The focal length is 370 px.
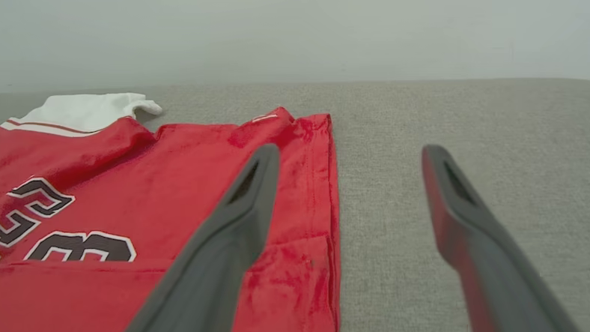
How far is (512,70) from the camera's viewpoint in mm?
544

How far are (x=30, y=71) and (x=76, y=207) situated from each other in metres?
0.553

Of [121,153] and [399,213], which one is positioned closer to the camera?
[399,213]

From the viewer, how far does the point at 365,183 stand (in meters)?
0.288

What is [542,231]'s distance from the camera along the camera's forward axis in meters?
0.234

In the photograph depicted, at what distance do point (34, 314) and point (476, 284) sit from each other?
0.270m

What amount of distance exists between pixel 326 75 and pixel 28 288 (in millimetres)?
474

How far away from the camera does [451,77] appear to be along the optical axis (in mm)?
572

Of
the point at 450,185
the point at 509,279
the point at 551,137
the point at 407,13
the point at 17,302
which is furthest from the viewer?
the point at 407,13

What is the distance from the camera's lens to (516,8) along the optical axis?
1.590ft

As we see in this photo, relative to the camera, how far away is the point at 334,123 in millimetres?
362

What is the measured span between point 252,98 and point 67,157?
0.185 m

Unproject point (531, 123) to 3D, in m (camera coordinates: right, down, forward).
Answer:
(0.230, -0.041, 0.327)

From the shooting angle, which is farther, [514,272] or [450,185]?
[450,185]

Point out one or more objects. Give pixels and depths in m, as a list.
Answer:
- hem (319, 207): 0.270 m

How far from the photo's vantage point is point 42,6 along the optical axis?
2.061 ft

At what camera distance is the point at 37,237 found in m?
0.296

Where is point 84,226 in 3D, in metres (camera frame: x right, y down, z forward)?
(-0.153, 0.044, 0.296)
